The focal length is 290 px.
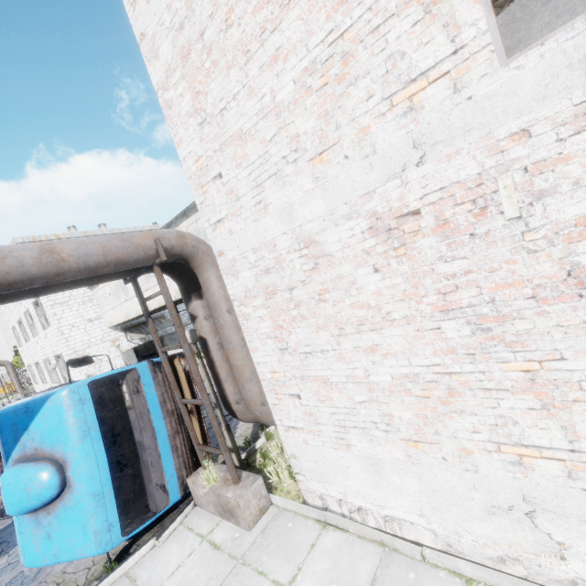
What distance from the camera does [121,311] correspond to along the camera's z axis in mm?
18078

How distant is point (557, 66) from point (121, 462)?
905cm

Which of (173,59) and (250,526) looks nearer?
(173,59)

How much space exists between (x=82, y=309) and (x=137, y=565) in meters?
18.7

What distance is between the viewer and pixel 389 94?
8.84ft

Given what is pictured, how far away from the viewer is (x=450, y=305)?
285 centimetres

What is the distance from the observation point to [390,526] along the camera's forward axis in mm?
4055

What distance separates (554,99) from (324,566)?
5.58m

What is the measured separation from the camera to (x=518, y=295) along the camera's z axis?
8.21 ft

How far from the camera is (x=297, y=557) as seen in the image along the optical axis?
4211mm

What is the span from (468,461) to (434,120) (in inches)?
135

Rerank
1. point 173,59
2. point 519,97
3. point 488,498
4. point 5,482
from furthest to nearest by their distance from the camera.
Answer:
point 5,482, point 173,59, point 488,498, point 519,97

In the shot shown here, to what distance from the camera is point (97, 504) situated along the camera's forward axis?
487cm

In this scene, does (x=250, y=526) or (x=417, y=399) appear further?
(x=250, y=526)

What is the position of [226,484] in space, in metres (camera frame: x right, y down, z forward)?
(-1.22, 3.52, 5.38)

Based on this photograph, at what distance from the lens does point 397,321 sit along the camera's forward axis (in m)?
3.22

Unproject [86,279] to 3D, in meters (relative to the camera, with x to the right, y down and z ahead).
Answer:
(-3.44, -0.22, 4.88)

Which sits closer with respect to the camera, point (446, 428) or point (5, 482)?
point (446, 428)

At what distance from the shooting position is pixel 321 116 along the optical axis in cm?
313

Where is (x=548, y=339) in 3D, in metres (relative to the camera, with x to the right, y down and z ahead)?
(2.14, 0.39, 2.46)

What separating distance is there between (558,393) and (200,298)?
5744mm

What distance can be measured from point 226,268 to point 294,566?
439 centimetres

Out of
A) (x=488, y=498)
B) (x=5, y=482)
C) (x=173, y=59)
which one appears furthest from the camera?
(x=5, y=482)
